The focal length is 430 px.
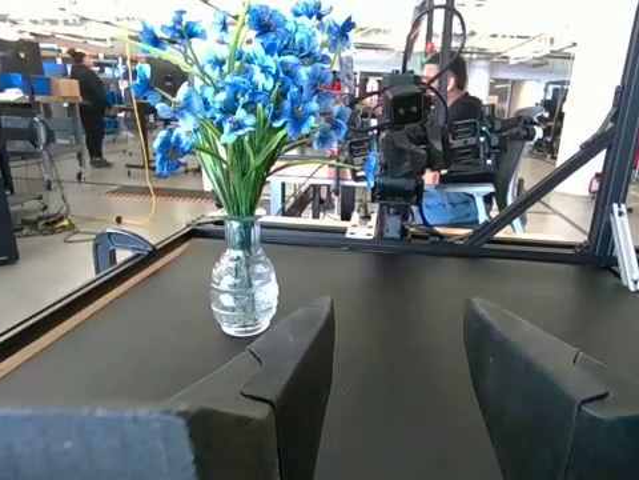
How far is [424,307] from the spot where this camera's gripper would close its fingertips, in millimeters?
445

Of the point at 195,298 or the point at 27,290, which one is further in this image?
the point at 27,290

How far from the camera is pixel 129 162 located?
544.8 centimetres

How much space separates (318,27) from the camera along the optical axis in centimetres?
38.8

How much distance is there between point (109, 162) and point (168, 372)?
5.59 meters

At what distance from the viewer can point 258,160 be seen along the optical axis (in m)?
0.39

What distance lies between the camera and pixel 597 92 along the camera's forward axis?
12.430 ft

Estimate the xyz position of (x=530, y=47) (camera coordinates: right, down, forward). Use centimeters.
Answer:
(201.8, -184.3, 392.5)

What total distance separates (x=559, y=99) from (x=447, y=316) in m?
4.35

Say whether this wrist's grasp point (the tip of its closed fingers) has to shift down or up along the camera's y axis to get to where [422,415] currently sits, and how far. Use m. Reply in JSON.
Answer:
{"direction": "down", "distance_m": 0.125}

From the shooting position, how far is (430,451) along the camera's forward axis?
0.31 meters

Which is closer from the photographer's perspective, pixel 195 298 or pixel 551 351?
pixel 551 351

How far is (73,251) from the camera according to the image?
342.6cm

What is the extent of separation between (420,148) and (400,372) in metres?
0.31

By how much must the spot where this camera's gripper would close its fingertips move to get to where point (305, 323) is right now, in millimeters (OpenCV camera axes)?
(-24, -4, -21)

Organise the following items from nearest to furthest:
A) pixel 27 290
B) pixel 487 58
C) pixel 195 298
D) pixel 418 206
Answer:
pixel 195 298, pixel 418 206, pixel 27 290, pixel 487 58

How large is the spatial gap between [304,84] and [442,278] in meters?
0.39

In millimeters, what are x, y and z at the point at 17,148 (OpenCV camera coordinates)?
(-2669, -813, 4127)

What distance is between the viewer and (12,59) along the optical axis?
162.25 inches

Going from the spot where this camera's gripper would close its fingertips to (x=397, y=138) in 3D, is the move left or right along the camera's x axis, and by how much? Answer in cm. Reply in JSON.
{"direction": "right", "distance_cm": 8.2}

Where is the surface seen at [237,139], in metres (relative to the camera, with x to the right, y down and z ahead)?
(-0.068, -0.085, 0.375)

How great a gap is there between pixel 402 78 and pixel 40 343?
0.52 m

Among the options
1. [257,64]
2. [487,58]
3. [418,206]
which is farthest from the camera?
[487,58]

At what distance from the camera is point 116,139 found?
18.038ft

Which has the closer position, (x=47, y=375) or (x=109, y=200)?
(x=47, y=375)

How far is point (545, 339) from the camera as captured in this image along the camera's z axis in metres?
0.08

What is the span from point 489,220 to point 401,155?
246 millimetres
